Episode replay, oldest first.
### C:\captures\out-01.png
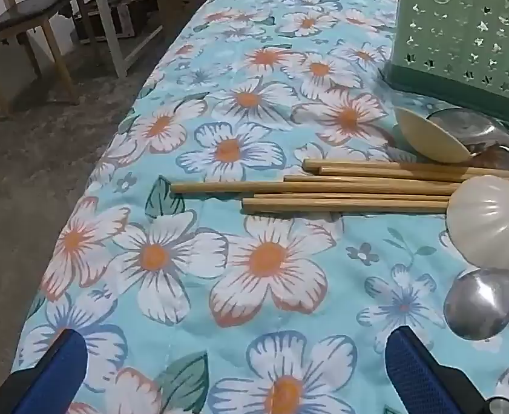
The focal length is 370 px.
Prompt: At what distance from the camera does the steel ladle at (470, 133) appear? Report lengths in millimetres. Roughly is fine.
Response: 227 millimetres

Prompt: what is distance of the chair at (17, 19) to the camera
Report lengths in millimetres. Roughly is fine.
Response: 985 millimetres

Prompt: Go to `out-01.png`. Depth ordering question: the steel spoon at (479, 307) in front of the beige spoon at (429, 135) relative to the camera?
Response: yes

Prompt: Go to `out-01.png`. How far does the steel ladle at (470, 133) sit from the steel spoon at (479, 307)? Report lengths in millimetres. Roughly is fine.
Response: 127 millimetres

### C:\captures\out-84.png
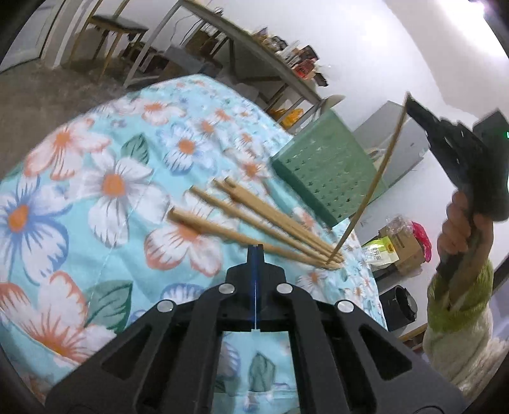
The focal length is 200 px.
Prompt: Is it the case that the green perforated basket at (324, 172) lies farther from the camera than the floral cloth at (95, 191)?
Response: yes

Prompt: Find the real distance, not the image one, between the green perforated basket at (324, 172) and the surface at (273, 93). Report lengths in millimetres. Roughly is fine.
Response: 1820 millimetres

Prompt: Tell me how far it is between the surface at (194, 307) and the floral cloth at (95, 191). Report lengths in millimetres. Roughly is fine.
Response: 85 millimetres

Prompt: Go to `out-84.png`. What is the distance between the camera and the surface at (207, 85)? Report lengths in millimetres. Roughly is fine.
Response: 390 millimetres

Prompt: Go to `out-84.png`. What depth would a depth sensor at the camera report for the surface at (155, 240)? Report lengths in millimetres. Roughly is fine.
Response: 101 millimetres

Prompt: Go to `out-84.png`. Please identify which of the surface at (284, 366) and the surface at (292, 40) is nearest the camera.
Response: the surface at (284, 366)

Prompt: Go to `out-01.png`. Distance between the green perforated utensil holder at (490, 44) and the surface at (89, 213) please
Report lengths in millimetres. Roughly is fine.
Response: 331 millimetres

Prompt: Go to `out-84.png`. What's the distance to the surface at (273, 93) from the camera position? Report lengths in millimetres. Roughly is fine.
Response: 1776 millimetres

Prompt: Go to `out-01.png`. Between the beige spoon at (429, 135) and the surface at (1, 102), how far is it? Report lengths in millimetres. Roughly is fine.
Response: 1569 millimetres

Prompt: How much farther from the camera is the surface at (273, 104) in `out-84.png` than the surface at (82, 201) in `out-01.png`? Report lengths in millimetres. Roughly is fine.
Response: 1538 millimetres

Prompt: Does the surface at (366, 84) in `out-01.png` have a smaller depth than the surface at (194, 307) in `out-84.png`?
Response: no

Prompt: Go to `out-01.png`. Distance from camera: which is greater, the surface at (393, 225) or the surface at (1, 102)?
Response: the surface at (1, 102)

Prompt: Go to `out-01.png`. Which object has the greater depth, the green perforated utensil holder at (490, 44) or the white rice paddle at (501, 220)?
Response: the green perforated utensil holder

